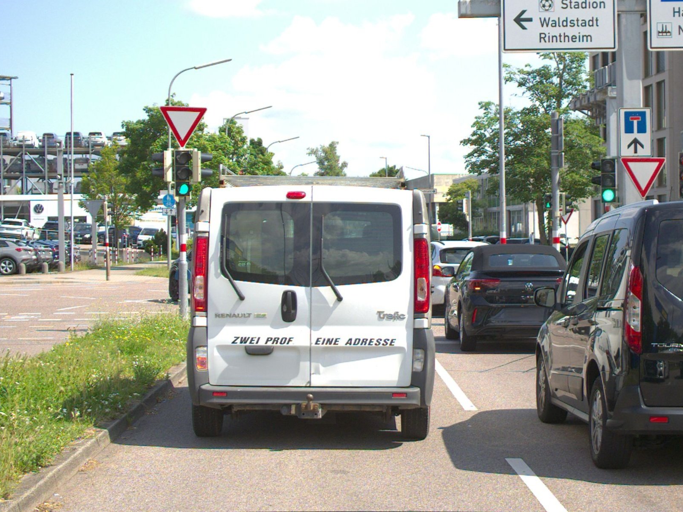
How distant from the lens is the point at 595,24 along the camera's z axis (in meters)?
26.4

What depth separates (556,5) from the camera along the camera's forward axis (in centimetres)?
2635

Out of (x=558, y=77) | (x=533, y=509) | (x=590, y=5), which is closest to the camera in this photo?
(x=533, y=509)

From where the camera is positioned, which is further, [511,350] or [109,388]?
[511,350]

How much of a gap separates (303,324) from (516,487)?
205 cm

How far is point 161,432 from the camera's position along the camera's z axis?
11.8 metres

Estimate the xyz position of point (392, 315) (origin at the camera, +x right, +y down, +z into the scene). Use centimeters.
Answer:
(37, 43, 1056)

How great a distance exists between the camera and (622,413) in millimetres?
9135

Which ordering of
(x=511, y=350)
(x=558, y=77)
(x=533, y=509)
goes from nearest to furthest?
(x=533, y=509) → (x=511, y=350) → (x=558, y=77)

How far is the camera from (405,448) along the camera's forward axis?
10993 millimetres

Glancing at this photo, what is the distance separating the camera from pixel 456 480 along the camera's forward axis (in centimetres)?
966

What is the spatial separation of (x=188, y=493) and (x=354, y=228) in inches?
98.6

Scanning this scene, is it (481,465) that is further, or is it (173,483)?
(481,465)

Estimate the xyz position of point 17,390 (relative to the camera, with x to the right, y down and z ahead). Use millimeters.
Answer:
(-2522, 1041, 11407)

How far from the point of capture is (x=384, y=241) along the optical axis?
12781 millimetres

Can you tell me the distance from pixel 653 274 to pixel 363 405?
7.66 ft

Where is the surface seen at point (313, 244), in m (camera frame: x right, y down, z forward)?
(-0.21, -0.08, 10.53)

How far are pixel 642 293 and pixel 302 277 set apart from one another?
2.54 meters

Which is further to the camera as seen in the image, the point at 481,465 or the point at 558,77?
the point at 558,77

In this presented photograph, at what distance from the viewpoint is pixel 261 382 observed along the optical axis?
10506 millimetres

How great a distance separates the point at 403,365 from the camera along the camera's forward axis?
10.6 metres

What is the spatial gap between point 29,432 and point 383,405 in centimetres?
253

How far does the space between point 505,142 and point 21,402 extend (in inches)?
2368
